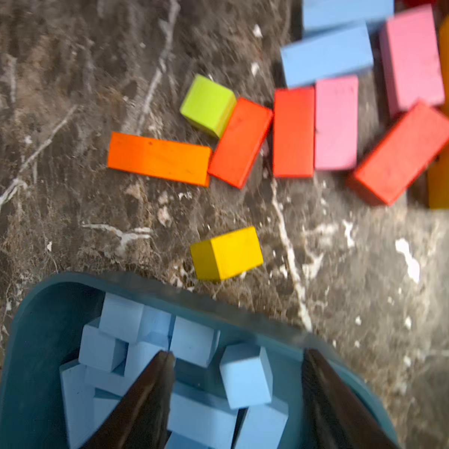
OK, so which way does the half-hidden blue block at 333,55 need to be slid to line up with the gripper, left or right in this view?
Left
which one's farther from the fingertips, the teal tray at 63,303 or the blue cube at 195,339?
The teal tray
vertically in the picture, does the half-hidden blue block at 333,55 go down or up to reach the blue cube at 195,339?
Down
